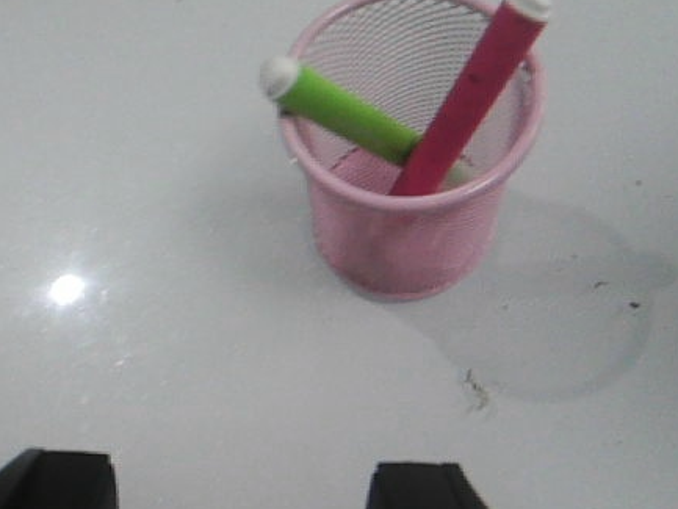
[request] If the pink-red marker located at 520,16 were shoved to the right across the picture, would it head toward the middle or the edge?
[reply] The edge.
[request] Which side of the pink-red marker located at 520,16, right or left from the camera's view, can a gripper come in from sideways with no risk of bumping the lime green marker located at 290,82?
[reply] Right.
